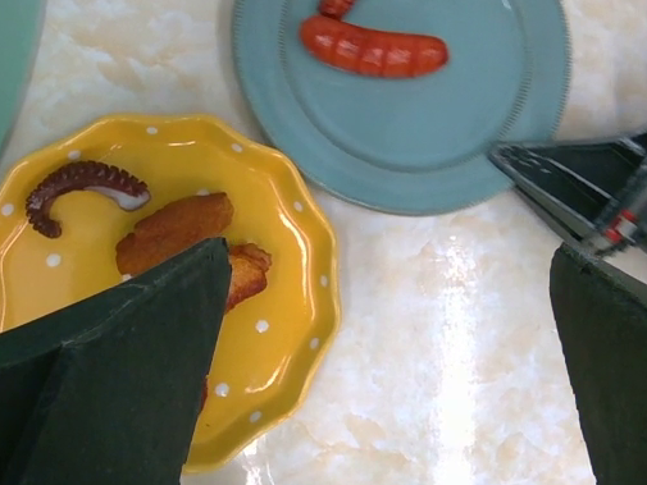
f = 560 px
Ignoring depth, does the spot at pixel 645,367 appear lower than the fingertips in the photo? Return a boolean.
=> true
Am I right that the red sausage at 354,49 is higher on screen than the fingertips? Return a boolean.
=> true
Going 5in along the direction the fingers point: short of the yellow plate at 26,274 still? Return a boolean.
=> false
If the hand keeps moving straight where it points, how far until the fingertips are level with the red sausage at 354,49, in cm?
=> roughly 19.6cm
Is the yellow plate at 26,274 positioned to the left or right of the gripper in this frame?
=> left
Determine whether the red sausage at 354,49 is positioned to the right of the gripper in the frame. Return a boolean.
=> false
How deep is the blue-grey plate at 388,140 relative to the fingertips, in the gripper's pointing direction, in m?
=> roughly 0.169m
